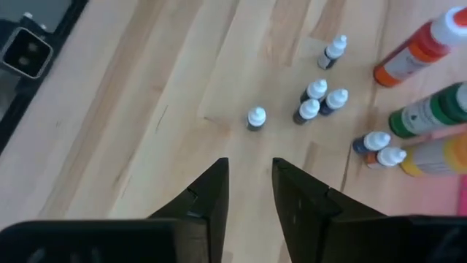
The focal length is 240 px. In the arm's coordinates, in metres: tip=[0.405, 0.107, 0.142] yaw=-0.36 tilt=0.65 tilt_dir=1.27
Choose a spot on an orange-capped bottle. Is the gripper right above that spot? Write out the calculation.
Orange-capped bottle: at (441, 33)
Where the gripper would land: (248, 188)
Error right in the image ≈ 0.164 m
Error up in the image ≈ 0.124 m
Image right, in the arm's axes = (cos(yaw), sin(yaw)) = (cos(-0.36), sin(-0.36)) = (0.936, -0.352)
Image up, in the arm's axes = (-sin(yaw), cos(yaw)) = (0.352, 0.936)
Move = error right × image right + error up × image up = 0.164 × (0.936, -0.352) + 0.124 × (0.352, 0.936) = (0.197, 0.058) m
Target = tip + move = (0.405, 0.107) + (0.197, 0.058) = (0.602, 0.165) m
Length of the move = √(0.197² + 0.058²) = 0.205 m
Lined up (within 0.02 m)? 0.205 ≥ 0.02, so no
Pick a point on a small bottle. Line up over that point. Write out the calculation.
Small bottle: at (334, 50)
Where the gripper would land: (248, 188)
Error right in the image ≈ 0.092 m
Error up in the image ≈ 0.139 m
Image right, in the arm's axes = (cos(yaw), sin(yaw)) = (cos(-0.36), sin(-0.36)) = (0.936, -0.352)
Image up, in the arm's axes = (-sin(yaw), cos(yaw)) = (0.352, 0.936)
Move = error right × image right + error up × image up = 0.092 × (0.936, -0.352) + 0.139 × (0.352, 0.936) = (0.135, 0.098) m
Target = tip + move = (0.405, 0.107) + (0.135, 0.098) = (0.540, 0.205) m
Length of the move = √(0.135² + 0.098²) = 0.167 m
Lined up before the move (within 0.02 m)? 0.167 ≥ 0.02, so no
